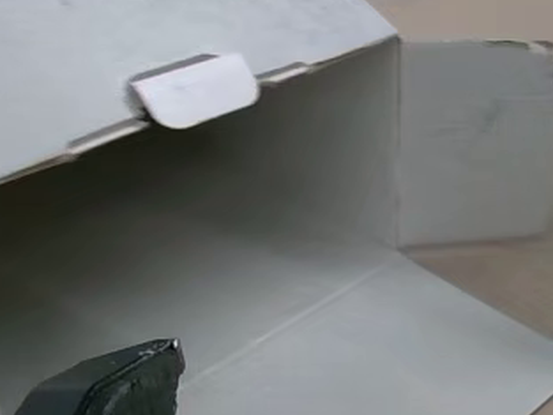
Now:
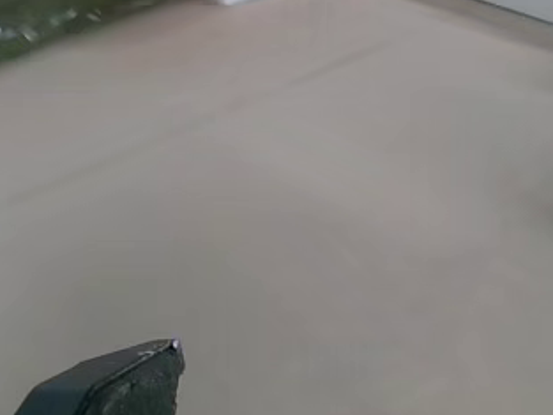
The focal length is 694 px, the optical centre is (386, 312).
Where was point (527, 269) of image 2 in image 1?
[349, 334]
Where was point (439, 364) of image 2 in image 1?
out of view
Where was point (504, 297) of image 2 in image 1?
[330, 368]
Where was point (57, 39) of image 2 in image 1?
out of view
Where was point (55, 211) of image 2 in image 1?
out of view
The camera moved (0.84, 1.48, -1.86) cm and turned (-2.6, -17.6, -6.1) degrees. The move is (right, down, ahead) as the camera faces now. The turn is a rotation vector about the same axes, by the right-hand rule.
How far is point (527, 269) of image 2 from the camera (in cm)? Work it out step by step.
Match in image 1: (349, 334)
Lens distortion: small
Without the rotation = (349, 334) rotated by (2.6, 17.6, 6.1) degrees = (565, 310)
Disparity in y = 310 - 269 = 41 px
Pixels from centre = 310 - 312 = -2 px
Depth = (focal length * move down - pixels from centre * move ahead) / disparity = (694 * 1.48 - (-2) * (-1.86)) / 41 = (1027.12 - 3.72) / 41 = 1023.4 / 41 = 25.0 cm
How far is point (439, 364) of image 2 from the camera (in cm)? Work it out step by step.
Match in image 1: out of view, so can't triangulate
Depth ~ 21.4 cm
